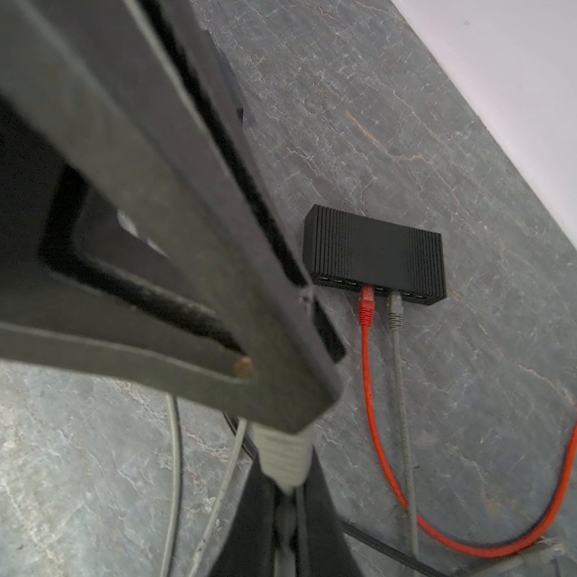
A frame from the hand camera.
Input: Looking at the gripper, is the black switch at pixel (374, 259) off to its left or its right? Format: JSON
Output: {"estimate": "right"}
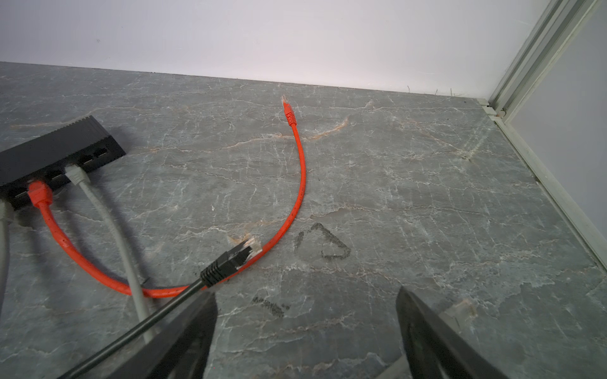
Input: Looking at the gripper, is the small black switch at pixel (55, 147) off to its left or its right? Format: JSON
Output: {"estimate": "left"}
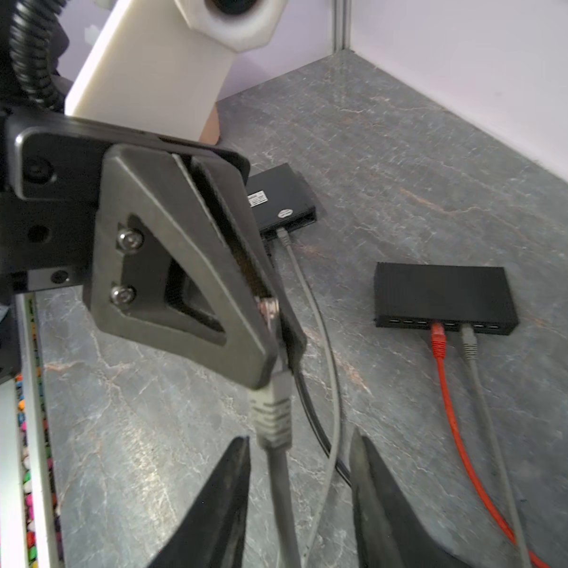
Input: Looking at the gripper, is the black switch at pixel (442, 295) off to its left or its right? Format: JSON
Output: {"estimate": "right"}
